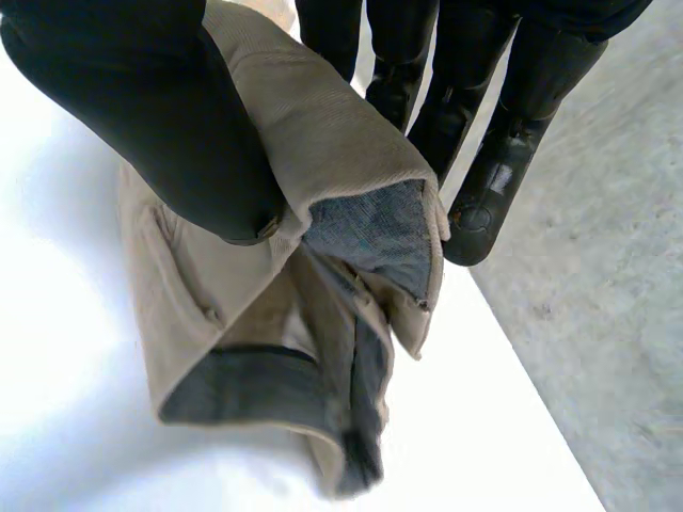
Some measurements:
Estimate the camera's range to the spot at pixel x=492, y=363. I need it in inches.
23.9 inches
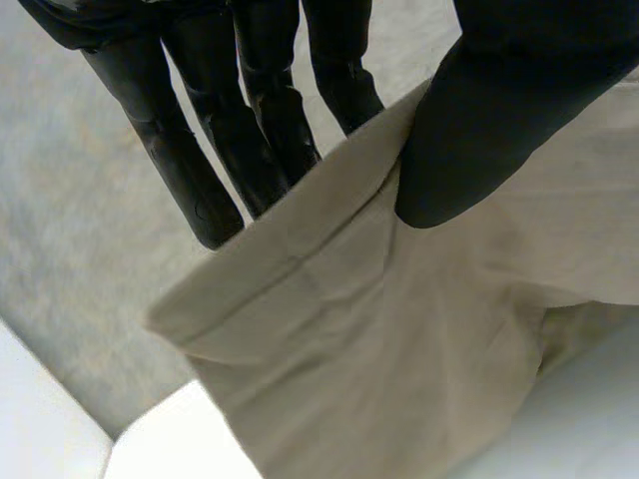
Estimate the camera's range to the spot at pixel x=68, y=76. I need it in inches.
23.6 inches
